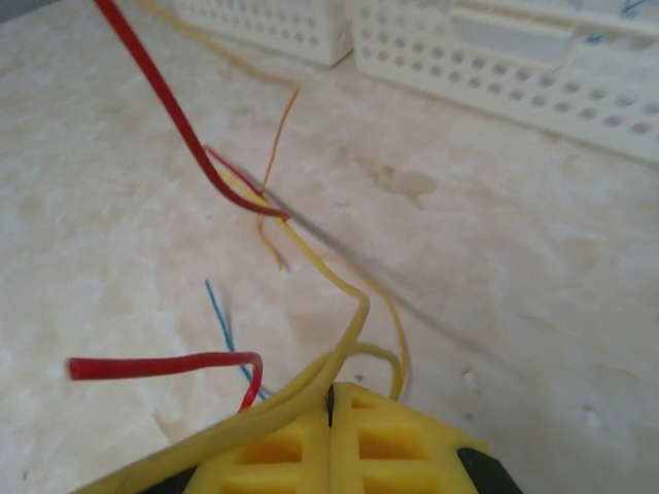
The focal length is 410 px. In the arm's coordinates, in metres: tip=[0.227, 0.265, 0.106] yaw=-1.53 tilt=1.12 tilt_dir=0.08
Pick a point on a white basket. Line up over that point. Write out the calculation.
White basket: at (568, 72)
Spot straight below the gripper: (352, 475)
Error right in the picture ≈ 0.139 m
Error up in the picture ≈ 0.196 m
Picture right, in the arm's axes = (cos(yaw), sin(yaw)) = (cos(-1.53), sin(-1.53)) = (0.041, -0.999)
Picture up, in the arm's axes = (-sin(yaw), cos(yaw)) = (0.999, 0.041)
Move = error right * picture right + error up * picture up = 0.139 * (0.041, -0.999) + 0.196 * (0.999, 0.041) = (0.202, -0.131) m
New position = tip + move = (0.227, 0.265) + (0.202, -0.131) = (0.429, 0.134) m
Length of the move = sqrt(0.202^2 + (-0.131)^2) = 0.241 m
Already lined up (within 0.02 m)? 0.241 >= 0.02, so no
